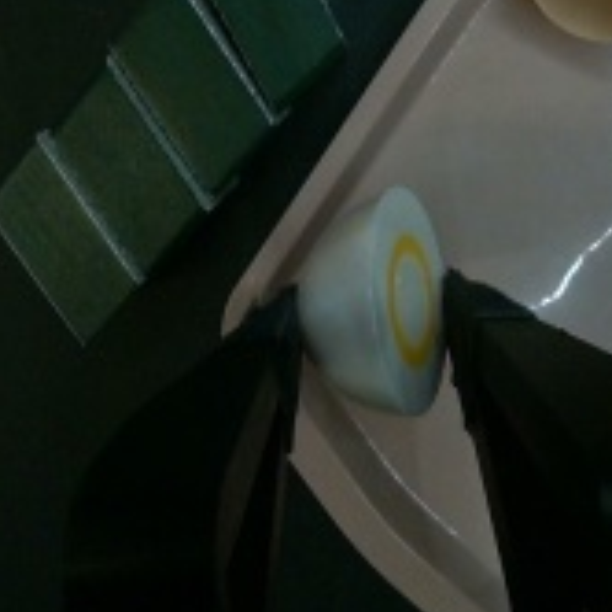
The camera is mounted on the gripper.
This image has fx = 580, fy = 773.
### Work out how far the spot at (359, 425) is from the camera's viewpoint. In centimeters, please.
20.1 centimetres

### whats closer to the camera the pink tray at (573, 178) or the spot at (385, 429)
the pink tray at (573, 178)

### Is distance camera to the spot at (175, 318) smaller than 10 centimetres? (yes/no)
no

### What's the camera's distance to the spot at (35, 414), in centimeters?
21.0 centimetres

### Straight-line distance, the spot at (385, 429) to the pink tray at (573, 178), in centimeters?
8.7 centimetres

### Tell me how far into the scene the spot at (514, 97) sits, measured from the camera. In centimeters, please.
17.0 centimetres

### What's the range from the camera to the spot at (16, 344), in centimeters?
20.5 centimetres

